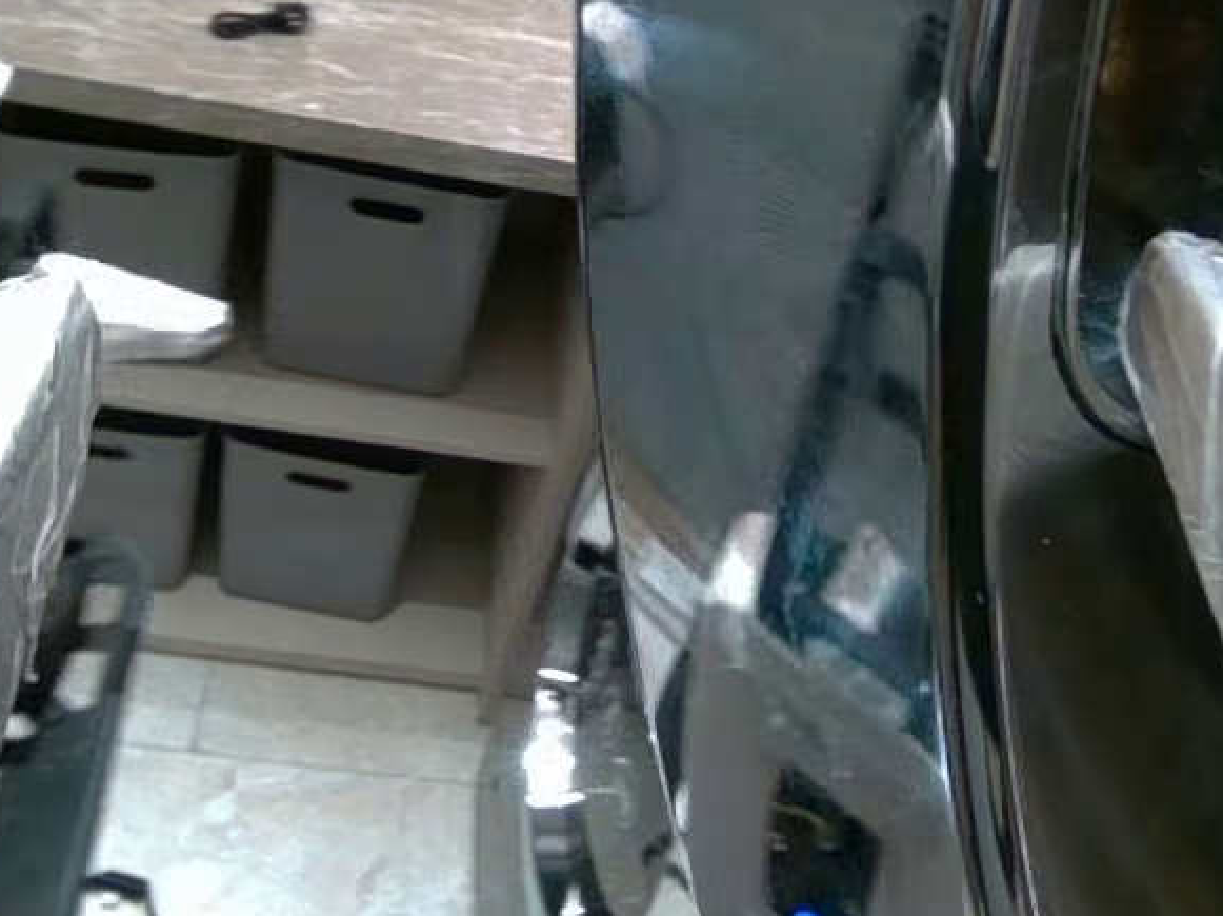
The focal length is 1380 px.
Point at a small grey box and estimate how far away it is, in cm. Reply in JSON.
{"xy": [316, 498], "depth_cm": 171.8}
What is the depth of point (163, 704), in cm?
176.0
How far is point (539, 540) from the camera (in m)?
1.626
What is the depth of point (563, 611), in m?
1.361
